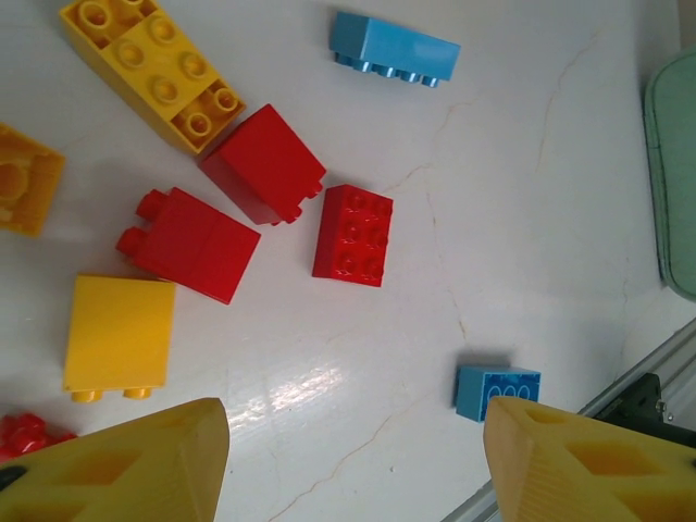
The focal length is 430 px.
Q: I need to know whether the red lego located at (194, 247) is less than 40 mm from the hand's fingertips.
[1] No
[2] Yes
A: 1
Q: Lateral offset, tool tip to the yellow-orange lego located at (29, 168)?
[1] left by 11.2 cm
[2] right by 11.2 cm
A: 1
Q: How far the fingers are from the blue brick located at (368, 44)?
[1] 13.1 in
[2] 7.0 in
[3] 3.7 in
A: 2
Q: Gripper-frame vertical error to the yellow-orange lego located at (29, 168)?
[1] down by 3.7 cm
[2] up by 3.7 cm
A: 2
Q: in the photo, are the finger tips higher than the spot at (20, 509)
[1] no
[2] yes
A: 2
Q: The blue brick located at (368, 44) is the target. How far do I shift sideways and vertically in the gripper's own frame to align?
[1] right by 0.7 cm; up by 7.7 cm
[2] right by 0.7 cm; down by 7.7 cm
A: 1
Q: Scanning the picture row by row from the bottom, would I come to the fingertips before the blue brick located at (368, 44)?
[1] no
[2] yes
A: 2
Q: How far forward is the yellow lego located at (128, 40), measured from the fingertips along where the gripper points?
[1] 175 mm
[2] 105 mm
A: 2
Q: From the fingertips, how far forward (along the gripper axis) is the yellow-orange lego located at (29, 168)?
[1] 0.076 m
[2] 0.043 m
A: 1
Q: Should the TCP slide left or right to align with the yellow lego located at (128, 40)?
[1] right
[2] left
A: 2
